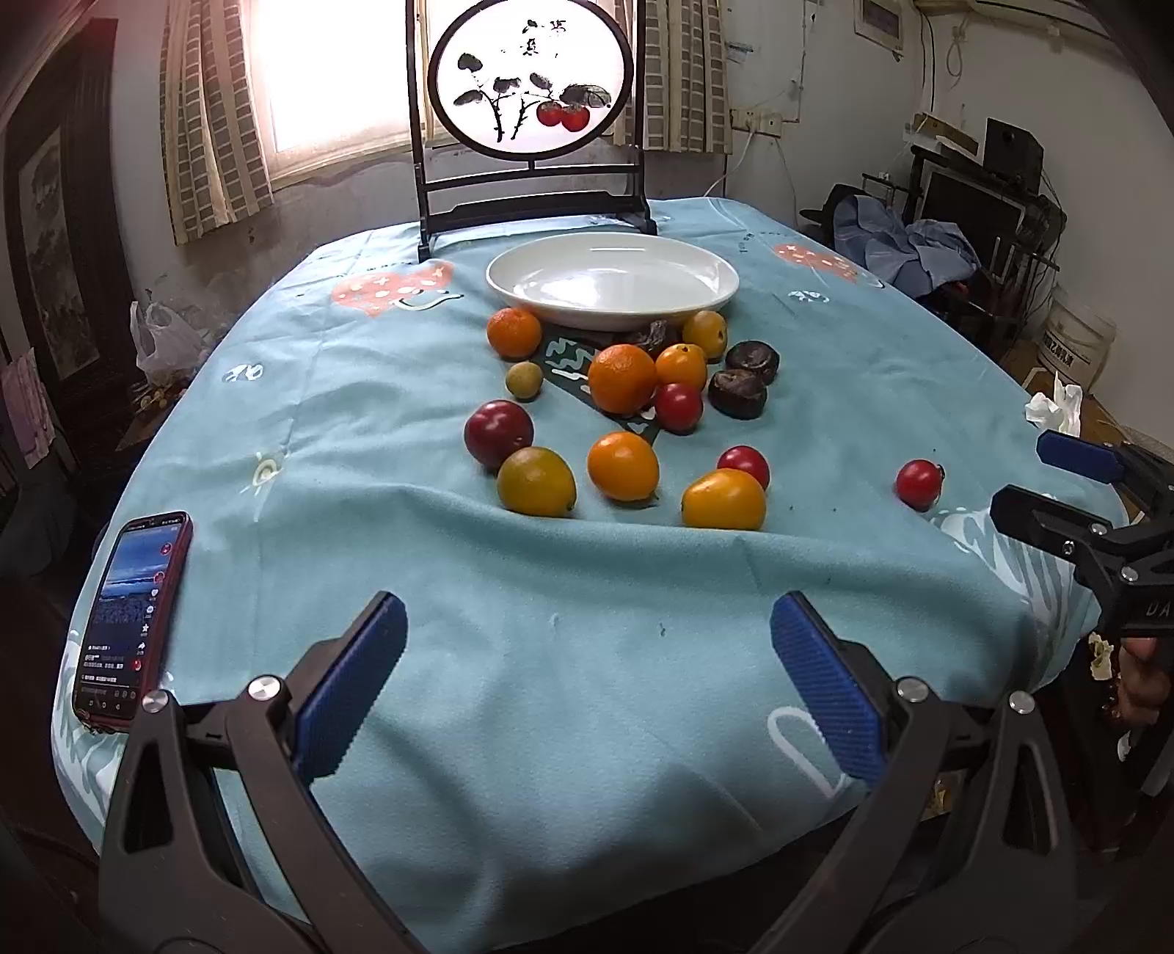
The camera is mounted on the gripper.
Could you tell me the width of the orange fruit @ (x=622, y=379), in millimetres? 44 millimeters.
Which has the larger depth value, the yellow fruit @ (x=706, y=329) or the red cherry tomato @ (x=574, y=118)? The red cherry tomato.
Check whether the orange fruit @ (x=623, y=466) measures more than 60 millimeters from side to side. Nope.
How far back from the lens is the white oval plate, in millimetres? 460 millimeters.
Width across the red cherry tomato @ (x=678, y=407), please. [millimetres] 30 millimeters.
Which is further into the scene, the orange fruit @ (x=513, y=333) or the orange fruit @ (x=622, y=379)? The orange fruit @ (x=513, y=333).
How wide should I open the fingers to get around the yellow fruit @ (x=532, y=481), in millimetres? 38 millimeters.
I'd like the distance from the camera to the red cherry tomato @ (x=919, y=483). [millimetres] 222 millimeters.
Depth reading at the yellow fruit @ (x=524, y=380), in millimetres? 303 millimeters.
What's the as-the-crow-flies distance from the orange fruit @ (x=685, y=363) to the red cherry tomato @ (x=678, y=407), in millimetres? 37 millimeters.
